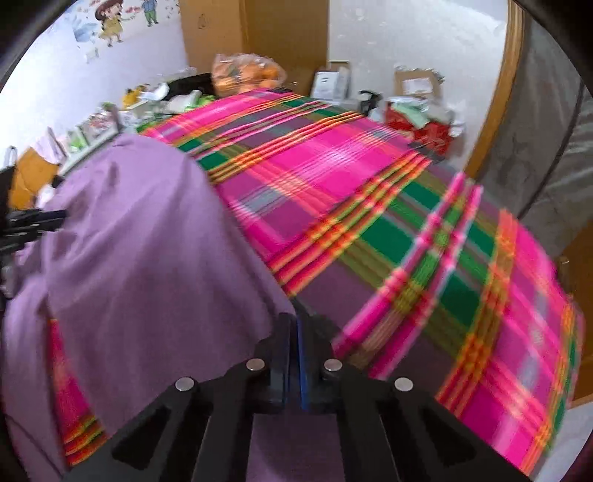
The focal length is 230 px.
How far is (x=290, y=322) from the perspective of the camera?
0.116 metres

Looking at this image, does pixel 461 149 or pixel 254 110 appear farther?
pixel 461 149

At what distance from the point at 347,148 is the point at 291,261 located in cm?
16.8

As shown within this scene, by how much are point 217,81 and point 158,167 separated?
71.0 centimetres

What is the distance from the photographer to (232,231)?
0.161 meters

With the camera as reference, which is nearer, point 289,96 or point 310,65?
point 289,96

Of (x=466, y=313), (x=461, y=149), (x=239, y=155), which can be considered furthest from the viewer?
(x=461, y=149)

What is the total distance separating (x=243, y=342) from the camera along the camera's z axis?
0.123 m

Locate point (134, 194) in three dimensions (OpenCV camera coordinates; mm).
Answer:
(-172, -71, 193)

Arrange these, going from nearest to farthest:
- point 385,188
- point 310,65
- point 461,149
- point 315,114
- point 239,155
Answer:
point 385,188, point 239,155, point 315,114, point 461,149, point 310,65

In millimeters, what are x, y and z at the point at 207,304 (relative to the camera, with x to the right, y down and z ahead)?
(-55, 28, 136)

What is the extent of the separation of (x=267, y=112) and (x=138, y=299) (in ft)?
1.074

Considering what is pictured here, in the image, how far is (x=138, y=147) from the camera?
263 mm

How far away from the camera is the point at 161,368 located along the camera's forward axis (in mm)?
113

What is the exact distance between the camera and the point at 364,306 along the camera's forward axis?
13.6 cm

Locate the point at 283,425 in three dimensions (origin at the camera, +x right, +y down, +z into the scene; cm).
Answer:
(-0.6, 8.8, 9.8)

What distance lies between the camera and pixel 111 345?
11.7 centimetres

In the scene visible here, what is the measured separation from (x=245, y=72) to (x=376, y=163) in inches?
28.51

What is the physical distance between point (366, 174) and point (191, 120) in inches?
12.82

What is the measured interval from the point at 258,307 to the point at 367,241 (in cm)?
9.1

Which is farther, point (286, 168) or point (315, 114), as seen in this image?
point (315, 114)

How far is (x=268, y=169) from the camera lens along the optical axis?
0.214m

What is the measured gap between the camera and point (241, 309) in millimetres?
133
